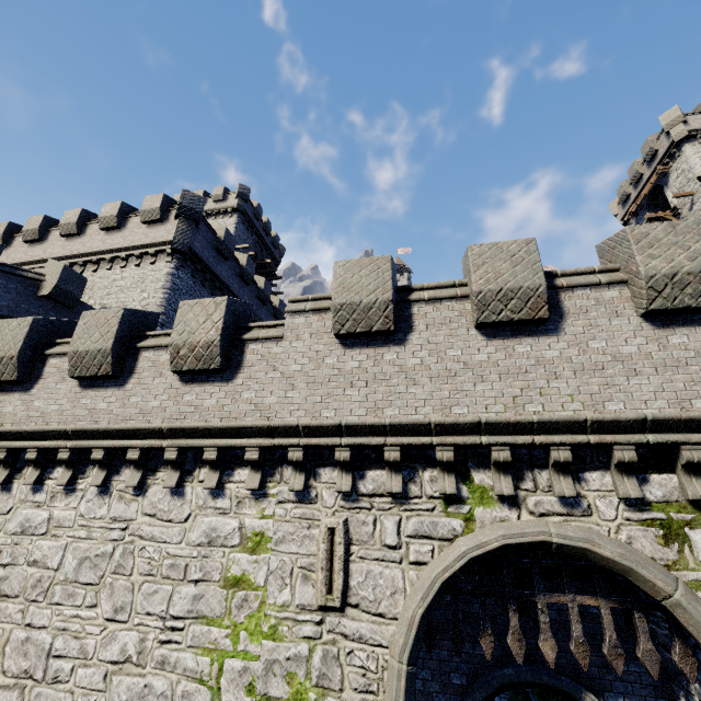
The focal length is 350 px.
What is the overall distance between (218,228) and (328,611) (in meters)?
23.1

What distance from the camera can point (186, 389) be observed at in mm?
8352

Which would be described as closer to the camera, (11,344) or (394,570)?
(394,570)

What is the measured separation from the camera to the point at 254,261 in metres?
39.4

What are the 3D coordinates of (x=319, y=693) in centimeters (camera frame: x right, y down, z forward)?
(-53, 580, 592)

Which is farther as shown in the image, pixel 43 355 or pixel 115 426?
pixel 43 355

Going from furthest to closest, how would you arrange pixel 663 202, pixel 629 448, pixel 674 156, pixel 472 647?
pixel 663 202 > pixel 674 156 > pixel 472 647 > pixel 629 448

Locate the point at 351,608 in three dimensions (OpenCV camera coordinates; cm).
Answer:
(1, 464, 630)

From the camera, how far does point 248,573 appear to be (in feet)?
22.7

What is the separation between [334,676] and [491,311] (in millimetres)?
7131

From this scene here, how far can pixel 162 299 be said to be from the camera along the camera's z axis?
1894 centimetres

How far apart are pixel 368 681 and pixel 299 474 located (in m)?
3.55

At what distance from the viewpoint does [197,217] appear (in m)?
20.7

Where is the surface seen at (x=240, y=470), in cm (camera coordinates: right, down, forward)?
(-245, 267, 780)

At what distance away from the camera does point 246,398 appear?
25.9 ft

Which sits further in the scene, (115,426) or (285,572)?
(115,426)

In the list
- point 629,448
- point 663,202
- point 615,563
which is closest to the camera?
point 615,563

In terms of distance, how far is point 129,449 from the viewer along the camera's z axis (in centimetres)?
816

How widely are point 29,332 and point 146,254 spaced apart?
12361 mm

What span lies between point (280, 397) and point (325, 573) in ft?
11.5

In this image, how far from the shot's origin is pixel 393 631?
6.04 m

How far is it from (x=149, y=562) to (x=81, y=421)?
383 centimetres

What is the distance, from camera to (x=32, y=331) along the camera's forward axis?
973cm
